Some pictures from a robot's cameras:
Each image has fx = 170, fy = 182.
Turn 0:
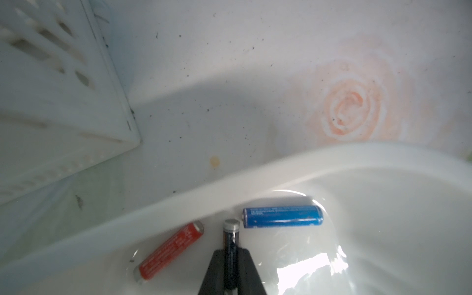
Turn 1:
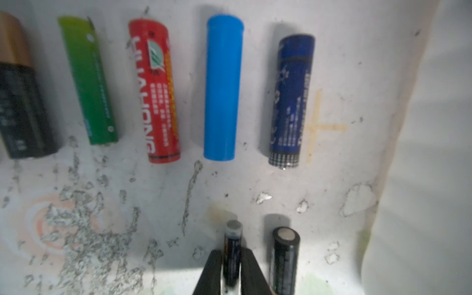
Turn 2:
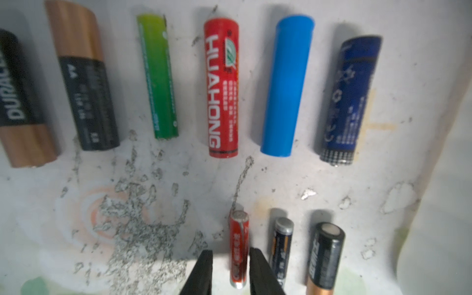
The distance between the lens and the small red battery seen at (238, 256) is 9 cm.
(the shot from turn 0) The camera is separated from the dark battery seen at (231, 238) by 9 cm.
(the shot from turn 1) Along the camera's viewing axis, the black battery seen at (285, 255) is 8 cm out.
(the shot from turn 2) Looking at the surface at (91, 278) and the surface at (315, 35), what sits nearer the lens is the surface at (315, 35).
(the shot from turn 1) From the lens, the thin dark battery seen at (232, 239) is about 8 cm away.
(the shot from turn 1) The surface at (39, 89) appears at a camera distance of 7 cm.
